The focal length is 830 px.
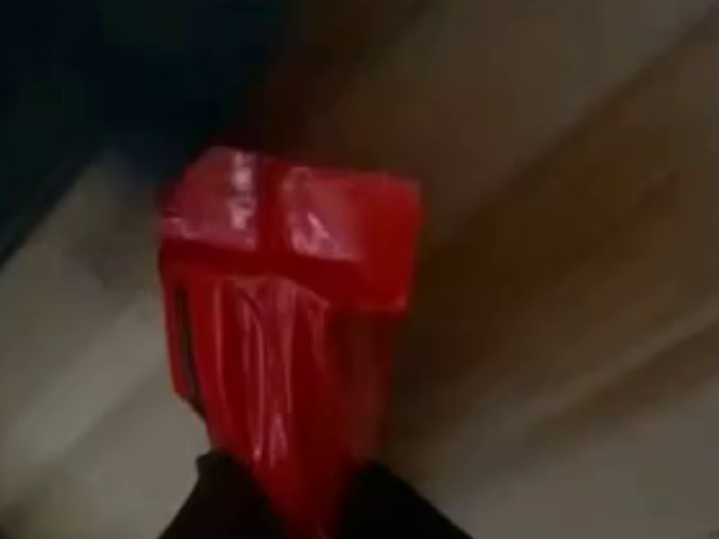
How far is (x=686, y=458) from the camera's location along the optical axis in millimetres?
104

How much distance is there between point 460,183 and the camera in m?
0.094

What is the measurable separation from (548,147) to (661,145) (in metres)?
0.010

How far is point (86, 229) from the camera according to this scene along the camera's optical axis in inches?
3.98

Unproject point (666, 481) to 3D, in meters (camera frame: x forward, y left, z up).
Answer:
(0.106, -0.036, -0.025)

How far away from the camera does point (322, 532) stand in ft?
0.280

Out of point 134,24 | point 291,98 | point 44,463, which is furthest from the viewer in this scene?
point 44,463

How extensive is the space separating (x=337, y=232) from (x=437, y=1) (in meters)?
0.024

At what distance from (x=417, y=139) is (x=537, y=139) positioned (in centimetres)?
1.2

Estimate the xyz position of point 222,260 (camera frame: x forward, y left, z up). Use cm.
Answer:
(8.6, 1.4, 0.1)

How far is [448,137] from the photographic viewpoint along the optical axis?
0.303 ft

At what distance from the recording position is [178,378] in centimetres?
9.4

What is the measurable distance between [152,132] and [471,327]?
4.4cm

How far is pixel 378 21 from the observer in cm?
8.8

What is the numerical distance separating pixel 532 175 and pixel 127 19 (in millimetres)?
45

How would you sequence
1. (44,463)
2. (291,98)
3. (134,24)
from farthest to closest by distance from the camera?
1. (44,463)
2. (291,98)
3. (134,24)

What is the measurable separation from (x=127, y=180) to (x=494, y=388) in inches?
1.99

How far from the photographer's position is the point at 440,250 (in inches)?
3.85

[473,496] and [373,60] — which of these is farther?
[473,496]

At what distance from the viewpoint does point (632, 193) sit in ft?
0.301

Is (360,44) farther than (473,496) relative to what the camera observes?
No

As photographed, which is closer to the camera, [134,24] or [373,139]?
[134,24]

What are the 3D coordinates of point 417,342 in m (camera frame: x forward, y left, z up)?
(0.103, -0.006, -0.009)
